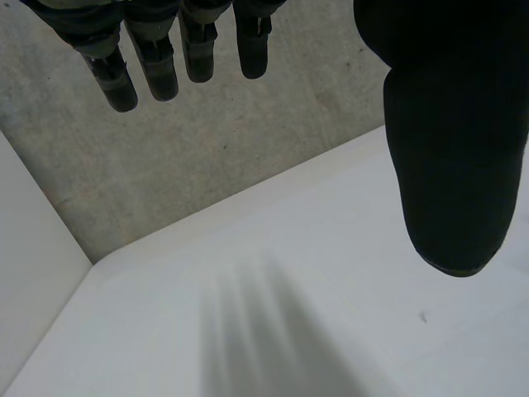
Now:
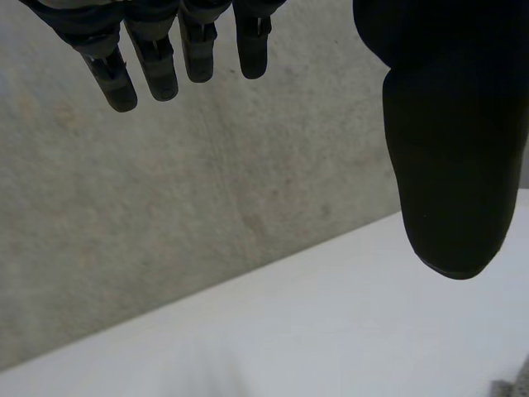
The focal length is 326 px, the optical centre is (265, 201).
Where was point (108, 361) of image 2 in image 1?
[208, 227]
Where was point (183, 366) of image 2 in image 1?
[280, 219]
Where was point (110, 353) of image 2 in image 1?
[208, 223]
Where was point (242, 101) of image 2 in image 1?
out of view
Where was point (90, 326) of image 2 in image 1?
[184, 208]
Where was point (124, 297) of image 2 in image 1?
[210, 180]
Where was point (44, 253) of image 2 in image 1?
[135, 142]
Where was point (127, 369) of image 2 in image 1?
[227, 229]
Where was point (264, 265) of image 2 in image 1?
[340, 144]
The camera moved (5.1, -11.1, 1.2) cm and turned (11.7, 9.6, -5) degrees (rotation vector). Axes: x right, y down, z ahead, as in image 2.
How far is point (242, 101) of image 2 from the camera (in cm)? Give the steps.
In image 1: out of view, so can't triangulate
Depth ≈ 68.6 cm
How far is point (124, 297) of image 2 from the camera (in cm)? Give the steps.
In image 1: (210, 180)
Lens distortion: small
Corrected for the turn = (210, 180) rotated by (-11.7, -9.6, 5) degrees = (150, 240)
Parallax in y = 240 - 297 = -57 px
Pixels from centre = 240 - 201 = 39 px
Depth = (focal length * move down - pixels from centre * move ahead) / parallax = (326 * (-11.1) - 39 * 1.2) / (-57) = (-3618.6 - 46.8) / (-57) = -3665.4 / (-57) = 64.3 cm
